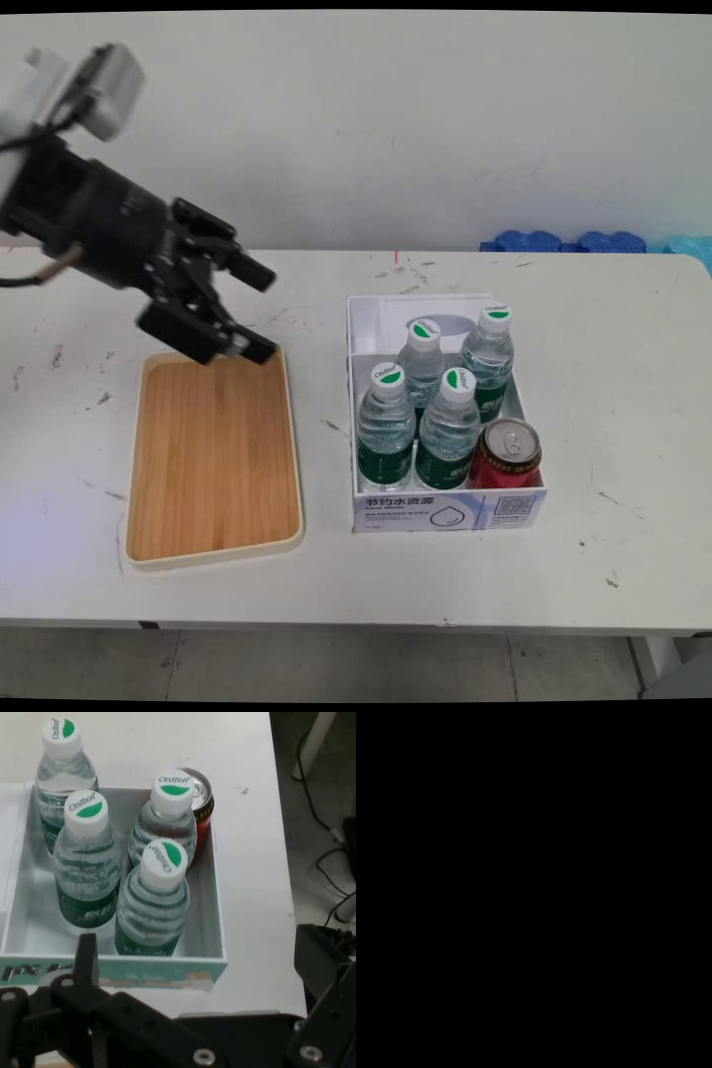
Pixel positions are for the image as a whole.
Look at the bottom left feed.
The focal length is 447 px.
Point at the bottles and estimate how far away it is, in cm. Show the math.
Position in the image: (86, 860)
Edge pixels: (53, 858), (122, 858)
Apparent span = 122 − 53 = 69 px
True span ≈ 5.7 cm
Depth = focal length × true span ÷ apparent span = 447 × 5.7 ÷ 69 = 36.9 cm
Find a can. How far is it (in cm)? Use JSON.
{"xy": [203, 794], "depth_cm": 42.9}
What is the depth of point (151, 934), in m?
0.36
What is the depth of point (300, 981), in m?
0.46
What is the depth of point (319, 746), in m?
1.24
